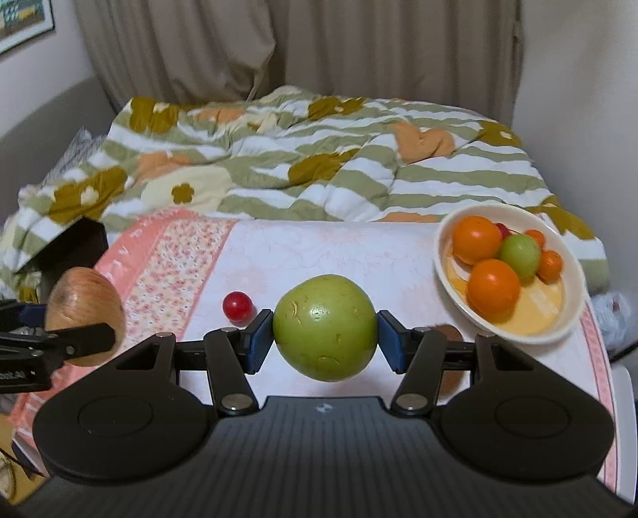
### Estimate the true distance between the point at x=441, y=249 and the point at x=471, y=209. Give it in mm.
approx. 84 millimeters

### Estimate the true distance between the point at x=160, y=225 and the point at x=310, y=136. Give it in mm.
approx. 663 millimeters

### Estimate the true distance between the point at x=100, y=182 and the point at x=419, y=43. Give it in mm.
approx. 1418 millimeters

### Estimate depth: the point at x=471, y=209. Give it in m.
approx. 0.344 meters

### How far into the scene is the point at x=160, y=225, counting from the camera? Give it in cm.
approx. 41.1 centimeters

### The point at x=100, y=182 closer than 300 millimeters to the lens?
no

